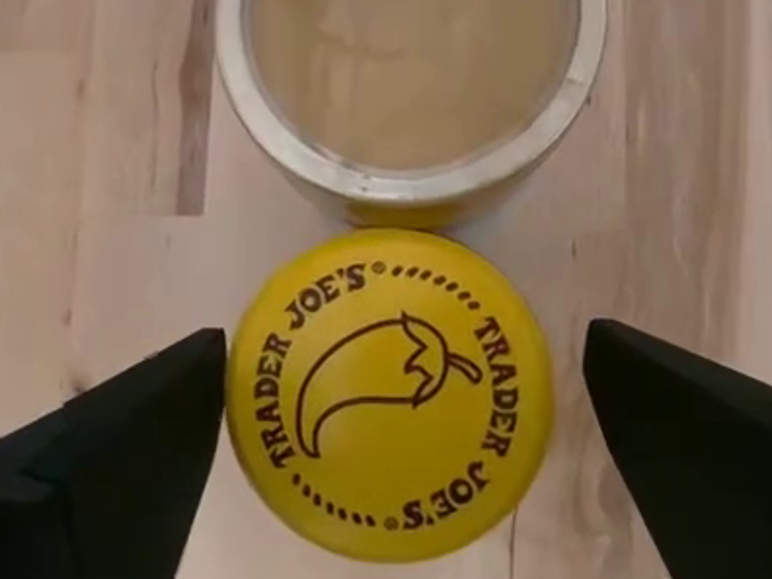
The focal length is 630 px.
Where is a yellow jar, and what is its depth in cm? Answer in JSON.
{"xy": [388, 394], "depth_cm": 8.9}
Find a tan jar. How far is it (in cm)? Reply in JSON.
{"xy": [406, 43], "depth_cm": 9.5}
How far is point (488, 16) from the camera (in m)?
0.09
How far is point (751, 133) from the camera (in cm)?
19.5
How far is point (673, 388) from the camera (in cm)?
8.0
